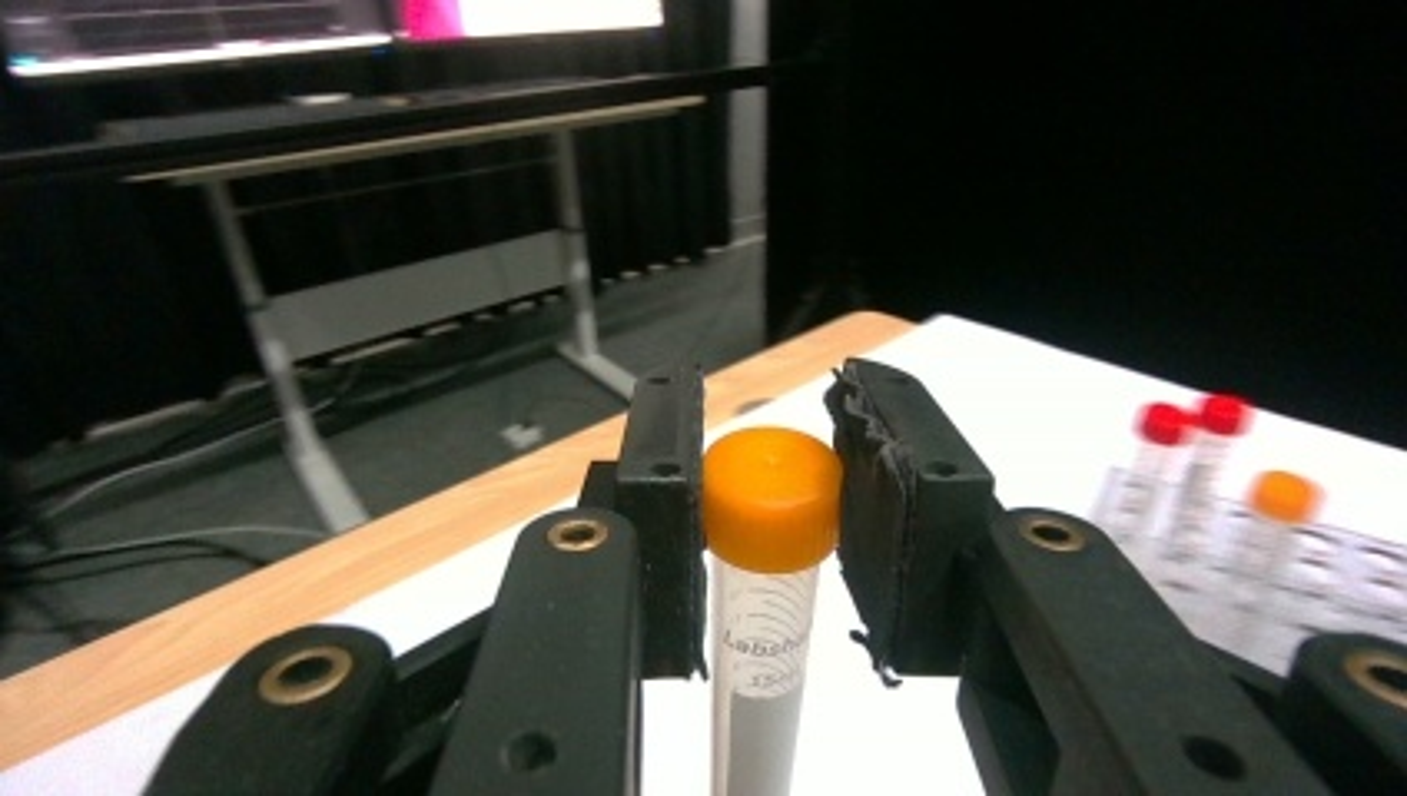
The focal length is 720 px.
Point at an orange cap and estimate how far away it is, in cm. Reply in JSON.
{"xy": [768, 469], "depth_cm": 9.0}
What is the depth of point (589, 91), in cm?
122.1
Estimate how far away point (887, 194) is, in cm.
140.5
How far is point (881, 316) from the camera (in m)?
0.78
